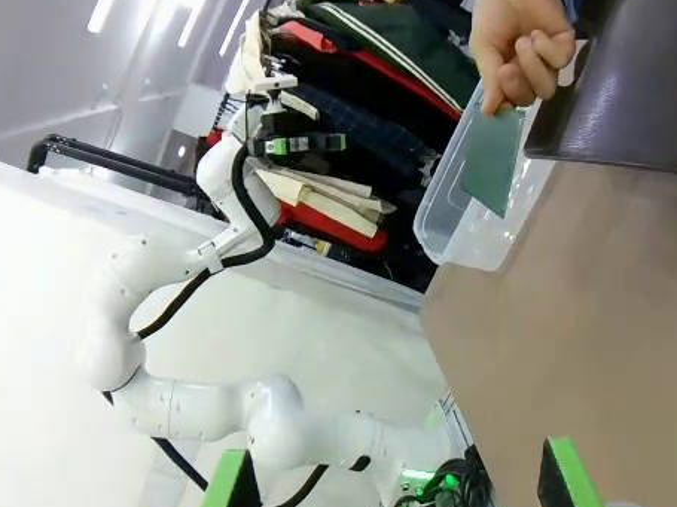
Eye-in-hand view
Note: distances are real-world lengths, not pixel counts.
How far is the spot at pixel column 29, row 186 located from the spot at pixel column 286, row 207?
approximately 1.07 meters
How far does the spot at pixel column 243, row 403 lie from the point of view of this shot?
approximately 0.93 meters
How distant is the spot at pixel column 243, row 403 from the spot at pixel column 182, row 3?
approximately 4.42 meters
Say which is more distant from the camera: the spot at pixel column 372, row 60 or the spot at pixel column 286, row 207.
the spot at pixel column 286, row 207
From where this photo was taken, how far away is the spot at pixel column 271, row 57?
approximately 1.87 meters
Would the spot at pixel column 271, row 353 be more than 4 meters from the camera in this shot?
no
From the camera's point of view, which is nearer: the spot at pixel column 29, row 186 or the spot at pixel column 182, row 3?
the spot at pixel column 29, row 186
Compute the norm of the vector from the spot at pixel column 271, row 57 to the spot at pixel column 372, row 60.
approximately 0.37 meters
